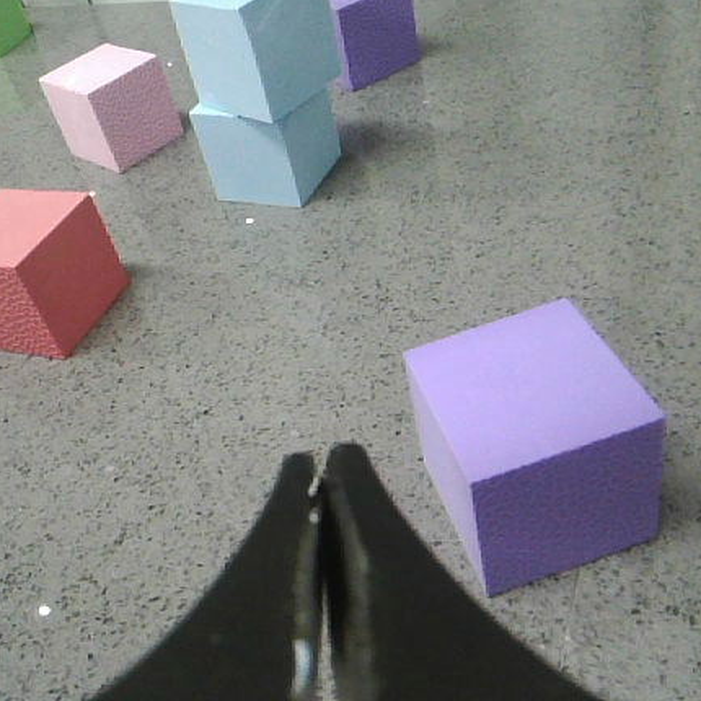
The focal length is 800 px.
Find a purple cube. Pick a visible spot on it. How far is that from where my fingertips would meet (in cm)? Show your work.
Where the fingertips would meet: pixel (338, 511), depth ≈ 11.7 cm
Purple cube: pixel (542, 436), depth ≈ 23.7 cm
Forward = object depth - fingertip depth = 23.7 - 11.7 = 12.0 cm
Right of the fingertips ≈ 6.3 cm
Down from the fingertips ≈ 1.1 cm
Straight-line distance = √(forward² + right² + down²) = √(12.0² + 6.3² + 1.1²) = 13.6 cm
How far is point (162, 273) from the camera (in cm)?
44.9
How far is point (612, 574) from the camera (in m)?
0.264
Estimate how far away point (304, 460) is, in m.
0.109
